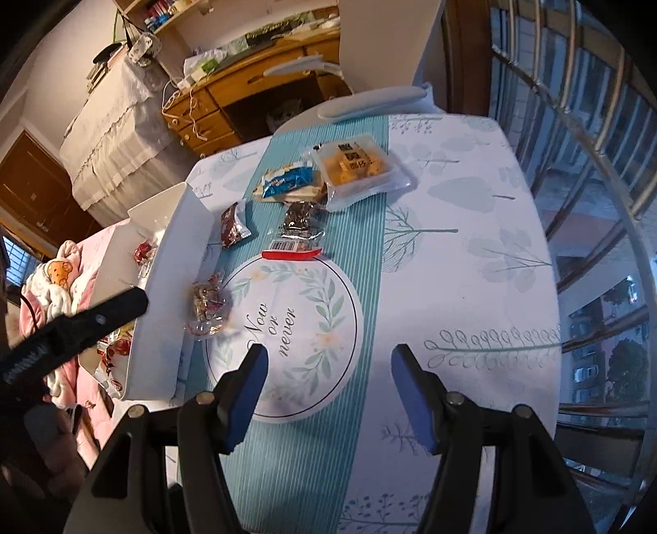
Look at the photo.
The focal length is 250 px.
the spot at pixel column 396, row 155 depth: 323 mm
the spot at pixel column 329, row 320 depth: 259 mm
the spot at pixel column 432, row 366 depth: 211 mm
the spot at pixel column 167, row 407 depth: 276 mm
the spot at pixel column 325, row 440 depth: 211 mm
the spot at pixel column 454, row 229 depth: 255 mm
